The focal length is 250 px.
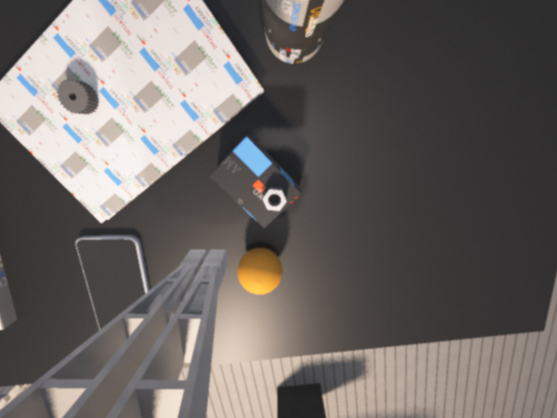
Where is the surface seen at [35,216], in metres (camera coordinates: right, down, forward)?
(-0.279, 0.009, 0.274)

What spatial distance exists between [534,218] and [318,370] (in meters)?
1.216

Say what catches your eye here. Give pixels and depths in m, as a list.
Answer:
- box [254,180]: 0.232 m
- can [299,19]: 0.140 m
- ball [260,271]: 0.246 m
- gear [77,97]: 0.215 m
- nut [270,203]: 0.233 m
- book [138,84]: 0.225 m

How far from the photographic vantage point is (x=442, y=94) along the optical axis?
0.242 meters

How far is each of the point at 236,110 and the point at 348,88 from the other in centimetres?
11.0

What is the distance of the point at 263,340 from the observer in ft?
1.080

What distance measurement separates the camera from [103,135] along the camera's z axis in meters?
0.238

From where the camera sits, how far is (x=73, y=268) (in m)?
0.294

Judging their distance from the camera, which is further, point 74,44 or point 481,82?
point 481,82

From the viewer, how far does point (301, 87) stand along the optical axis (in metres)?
0.238

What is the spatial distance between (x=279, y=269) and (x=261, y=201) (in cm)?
7.6

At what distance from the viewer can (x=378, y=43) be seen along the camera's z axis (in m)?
0.229

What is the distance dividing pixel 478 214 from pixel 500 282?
0.325 ft

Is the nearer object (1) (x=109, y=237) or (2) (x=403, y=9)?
(2) (x=403, y=9)

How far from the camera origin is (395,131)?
0.826 feet

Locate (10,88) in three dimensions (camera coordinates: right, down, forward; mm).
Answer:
(-252, -113, 224)

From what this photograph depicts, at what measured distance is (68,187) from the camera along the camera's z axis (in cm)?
25.3
